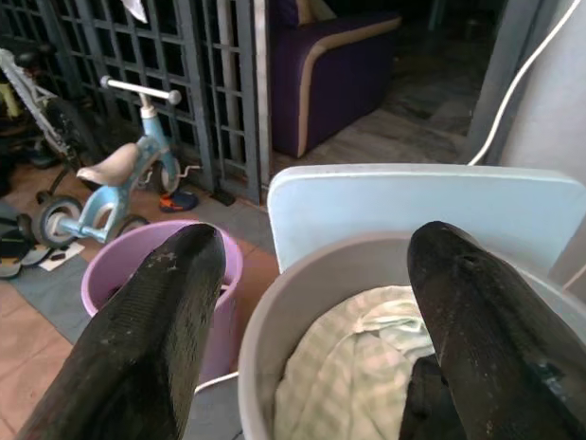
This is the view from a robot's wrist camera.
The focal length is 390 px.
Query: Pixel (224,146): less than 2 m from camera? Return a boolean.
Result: True
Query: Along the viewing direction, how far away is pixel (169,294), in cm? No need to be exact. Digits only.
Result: 7
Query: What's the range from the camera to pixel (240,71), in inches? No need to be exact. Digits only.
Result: 46
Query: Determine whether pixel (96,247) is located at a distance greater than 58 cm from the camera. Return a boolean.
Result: True
